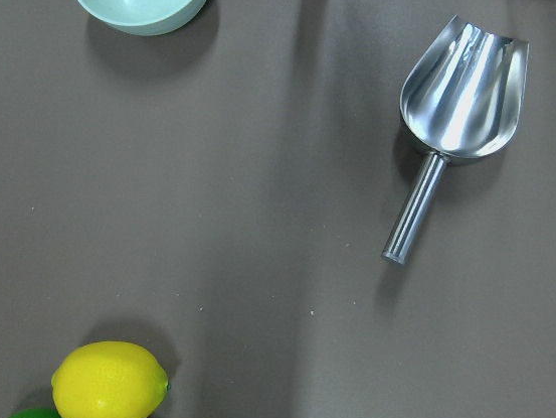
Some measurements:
Q: How far is the point at [323, 416] located from the point at [165, 323]?
[A] 6 in
[B] 3 in
[C] 4 in
A: A
Q: i need the depth for the point at [304, 132]
[A] 17 in
[B] 80 in
[C] 8 in
[D] 37 in
A: A
Q: Looking at this photo, what's the depth of the point at [181, 26]?
[A] 35 in
[B] 17 in
[C] 25 in
[D] 50 in
A: B
Q: Distance between the point at [167, 406] and the point at [304, 132] please
[A] 11 in
[B] 2 in
[C] 5 in
A: A
Q: Between the point at [341, 27] and the point at [211, 200], what's the distance?
[A] 8 in
[B] 16 in
A: A
Q: What's the camera depth reading for the point at [211, 200]?
[A] 17 in
[B] 31 in
[C] 9 in
[D] 57 in
A: A
Q: How far is the point at [323, 416] from me, looking through this camera?
[A] 15 in
[B] 7 in
A: A
